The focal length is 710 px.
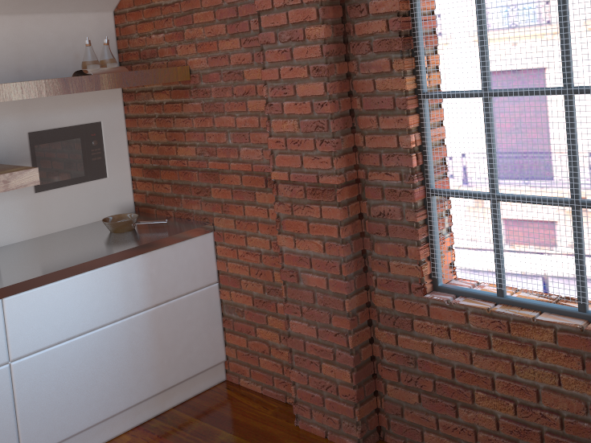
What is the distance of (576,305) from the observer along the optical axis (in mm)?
2762

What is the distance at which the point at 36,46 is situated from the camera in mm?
3674

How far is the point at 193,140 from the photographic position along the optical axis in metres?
3.76

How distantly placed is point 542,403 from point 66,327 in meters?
1.97

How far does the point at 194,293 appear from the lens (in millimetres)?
3753

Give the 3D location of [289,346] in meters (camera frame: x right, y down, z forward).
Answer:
(-0.03, 0.56, 3.40)

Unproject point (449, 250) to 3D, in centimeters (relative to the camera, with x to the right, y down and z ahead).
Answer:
(65, 12, 313)

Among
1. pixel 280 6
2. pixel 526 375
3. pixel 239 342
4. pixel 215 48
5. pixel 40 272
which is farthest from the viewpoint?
pixel 239 342

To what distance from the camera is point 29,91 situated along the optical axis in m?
3.00

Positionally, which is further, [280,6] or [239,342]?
[239,342]

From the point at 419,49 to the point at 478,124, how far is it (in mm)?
3586

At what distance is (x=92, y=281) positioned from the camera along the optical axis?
10.8 feet

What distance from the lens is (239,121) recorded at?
3.48m

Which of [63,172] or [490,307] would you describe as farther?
[63,172]

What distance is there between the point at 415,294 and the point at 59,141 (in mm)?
2114

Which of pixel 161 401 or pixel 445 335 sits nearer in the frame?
pixel 445 335

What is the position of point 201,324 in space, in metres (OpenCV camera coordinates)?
(-0.49, 0.53, 3.81)

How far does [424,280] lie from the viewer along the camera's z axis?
3.01 meters

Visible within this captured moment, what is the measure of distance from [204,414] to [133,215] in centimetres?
108

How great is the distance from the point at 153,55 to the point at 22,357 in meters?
1.71

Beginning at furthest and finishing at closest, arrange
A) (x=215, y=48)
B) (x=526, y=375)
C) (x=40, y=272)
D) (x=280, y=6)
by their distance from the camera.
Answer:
(x=215, y=48) → (x=40, y=272) → (x=280, y=6) → (x=526, y=375)

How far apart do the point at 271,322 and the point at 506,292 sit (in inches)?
49.4

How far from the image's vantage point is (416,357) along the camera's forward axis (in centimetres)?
310
